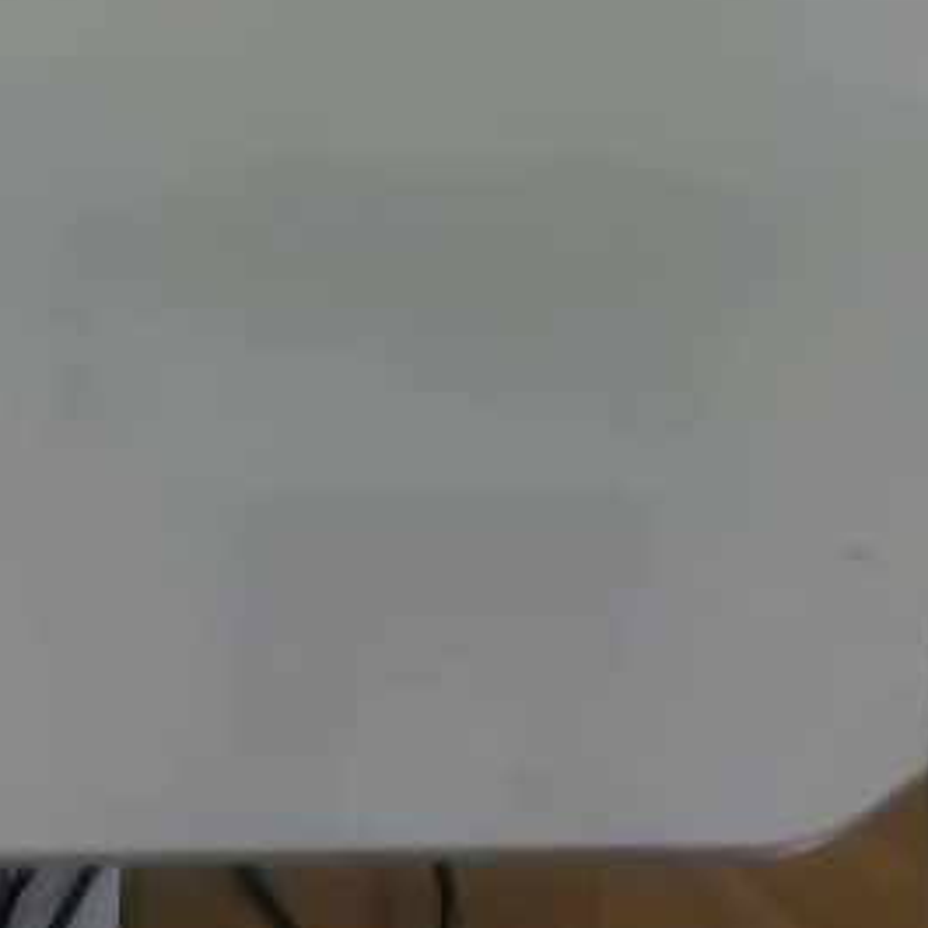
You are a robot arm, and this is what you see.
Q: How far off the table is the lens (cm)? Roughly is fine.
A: 47
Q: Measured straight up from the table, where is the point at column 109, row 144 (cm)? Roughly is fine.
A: 0
